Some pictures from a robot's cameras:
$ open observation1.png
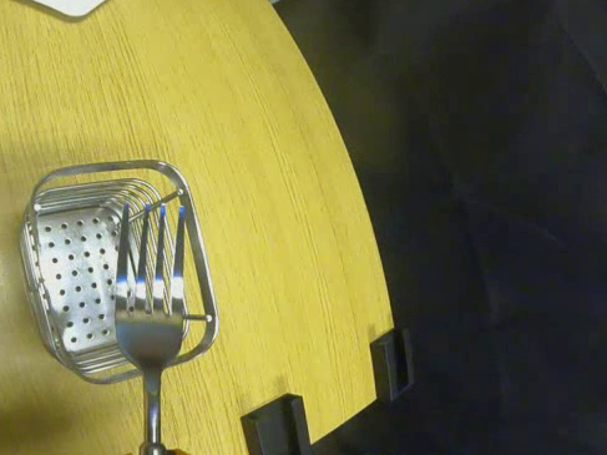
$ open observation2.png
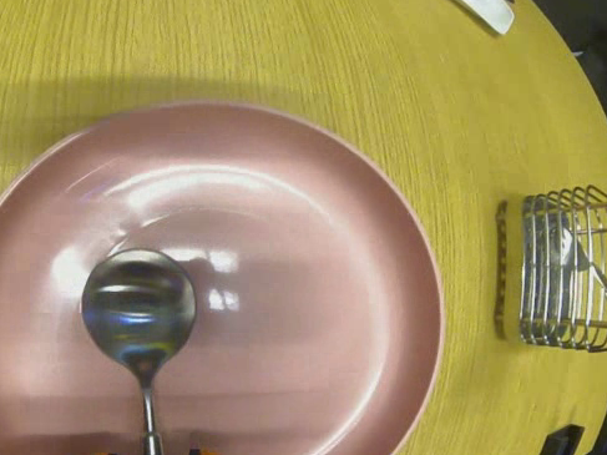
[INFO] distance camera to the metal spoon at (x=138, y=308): 13.2 centimetres
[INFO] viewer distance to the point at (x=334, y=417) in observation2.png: 17.3 centimetres
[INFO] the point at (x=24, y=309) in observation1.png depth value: 19.9 centimetres
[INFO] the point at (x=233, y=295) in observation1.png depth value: 31.0 centimetres
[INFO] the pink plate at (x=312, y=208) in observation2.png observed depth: 18.2 centimetres
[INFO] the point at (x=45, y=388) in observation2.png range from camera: 12.3 centimetres
